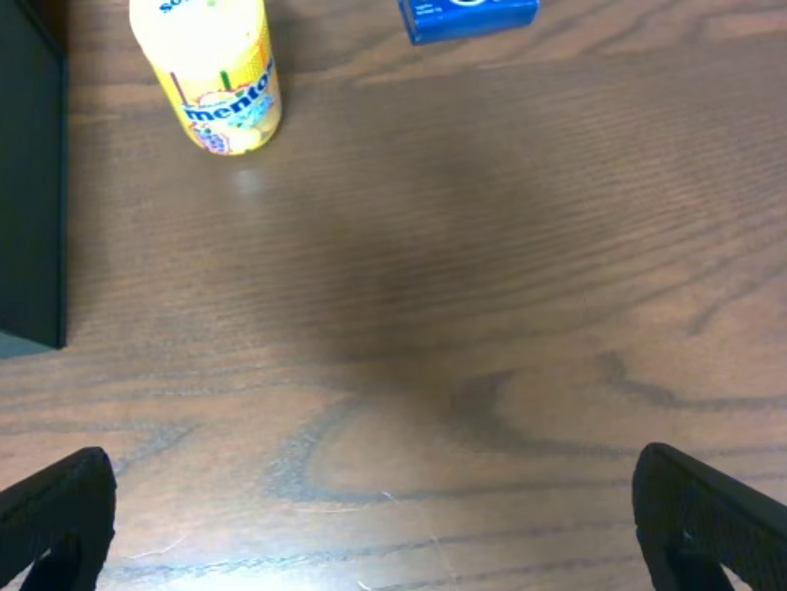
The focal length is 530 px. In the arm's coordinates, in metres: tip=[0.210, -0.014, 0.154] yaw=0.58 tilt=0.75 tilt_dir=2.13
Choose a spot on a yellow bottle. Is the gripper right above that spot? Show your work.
Yellow bottle: at (204, 43)
Going straight down, the gripper lands at: (358, 477)
Error right in the image ≈ -0.067 m
Error up in the image ≈ 0.169 m
Image right, in the arm's axes = (cos(yaw), sin(yaw)) = (cos(0.58), sin(0.58)) = (0.836, 0.548)
Image up, in the arm's axes = (-sin(yaw), cos(yaw)) = (-0.548, 0.836)
Move = error right · image right + error up · image up = -0.067 · (0.836, 0.548) + 0.169 · (-0.548, 0.836) = (-0.149, 0.105) m
Goal = tip + move = (0.210, -0.014) + (-0.149, 0.105) = (0.061, 0.091) m
Distance to move = √((-0.149)² + 0.105²) = 0.182 m
Lined up (within 0.02 m)? 0.182 ≥ 0.02, so no
